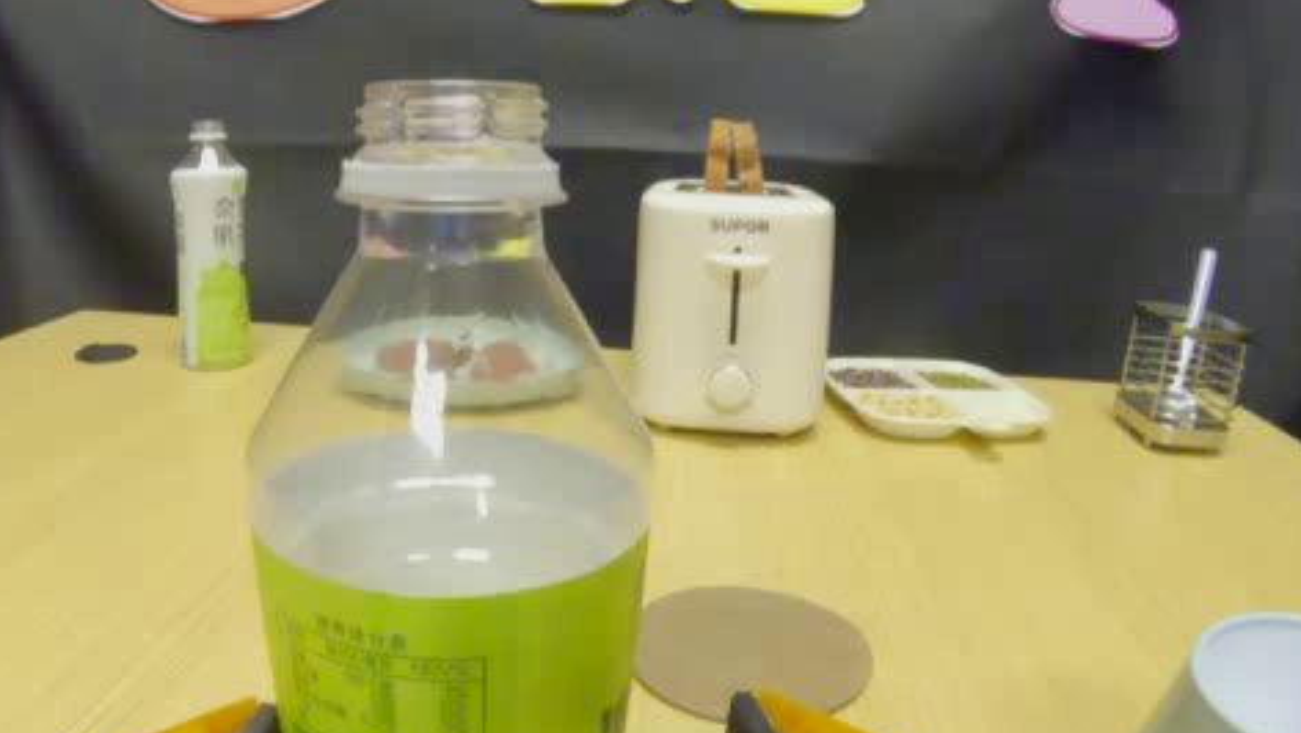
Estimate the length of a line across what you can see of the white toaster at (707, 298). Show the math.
Actual size: about 11.9 cm
Endpoints: (634, 294), (827, 305)
Size in pixels = sqrt((827 - 634)^2 + (305 - 294)^2) = 193 px
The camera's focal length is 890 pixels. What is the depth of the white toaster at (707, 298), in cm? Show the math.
Depth = focal length * actual size / size in pixels = 890 * 11.9 / 193 = 54.9 cm
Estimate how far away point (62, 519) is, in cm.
38.1
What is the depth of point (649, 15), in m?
0.80
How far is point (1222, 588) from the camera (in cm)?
30.3
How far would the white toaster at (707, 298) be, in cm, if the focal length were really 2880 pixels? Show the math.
Depth = focal length * actual size / size in pixels = 2880 * 11.9 / 193 = 177.6 cm
